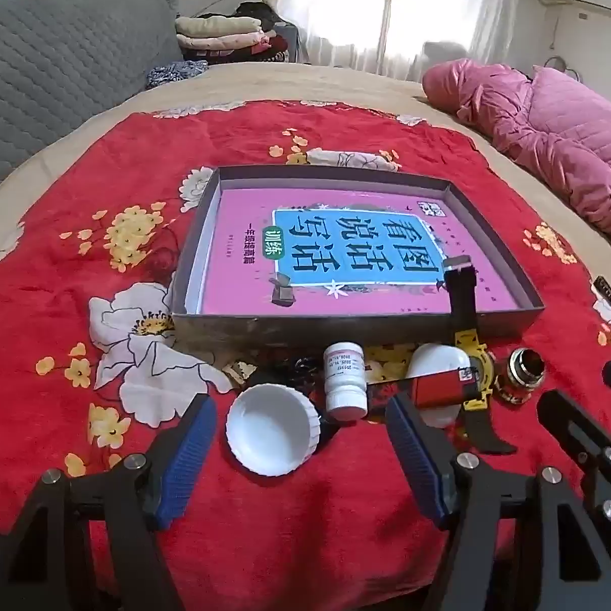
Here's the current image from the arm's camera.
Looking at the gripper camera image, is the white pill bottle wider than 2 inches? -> nope
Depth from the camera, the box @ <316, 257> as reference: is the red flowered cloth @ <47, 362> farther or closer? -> closer
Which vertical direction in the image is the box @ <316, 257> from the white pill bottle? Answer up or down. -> up
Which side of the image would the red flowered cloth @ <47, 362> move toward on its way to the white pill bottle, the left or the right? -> right
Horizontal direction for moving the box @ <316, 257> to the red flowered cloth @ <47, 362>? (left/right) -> left
